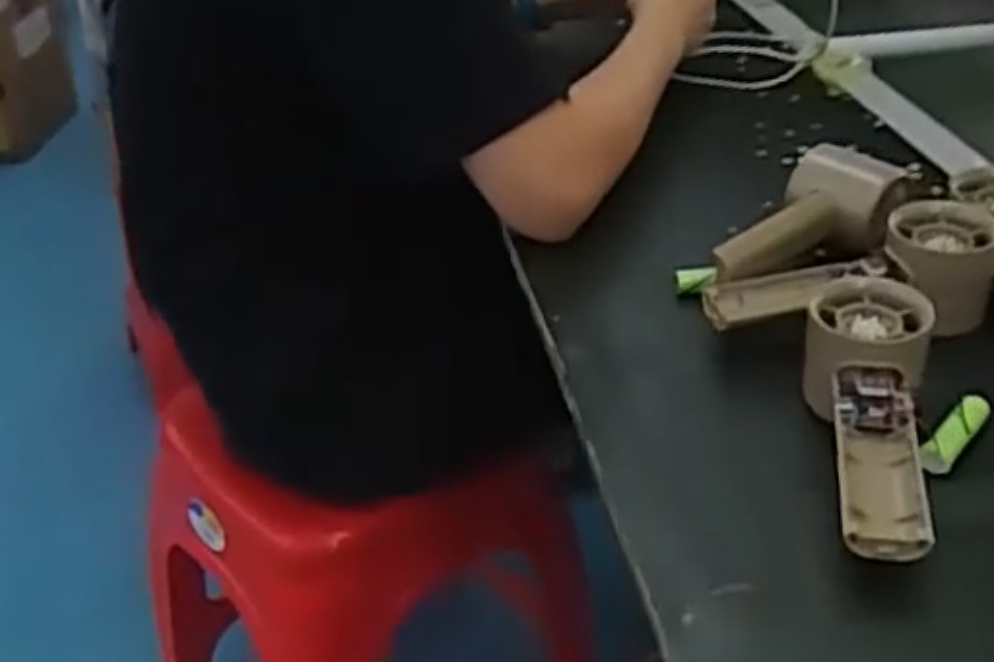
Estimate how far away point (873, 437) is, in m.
0.483
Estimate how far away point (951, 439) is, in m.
0.517
